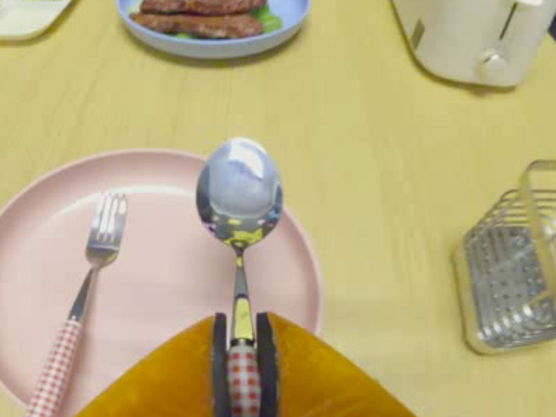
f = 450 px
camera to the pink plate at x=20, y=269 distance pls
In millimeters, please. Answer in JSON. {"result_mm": 242}
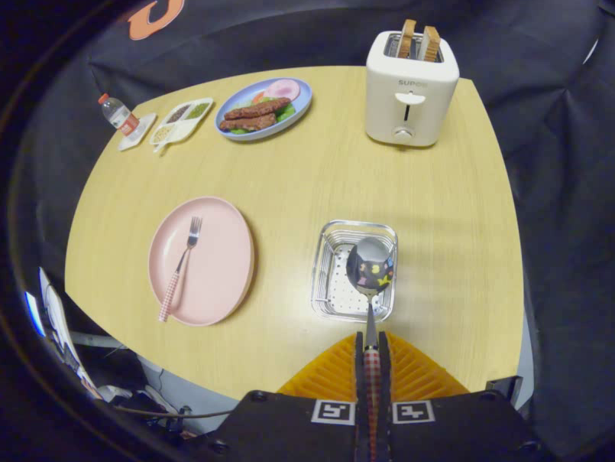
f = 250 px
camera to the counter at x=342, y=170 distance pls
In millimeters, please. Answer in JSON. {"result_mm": 374}
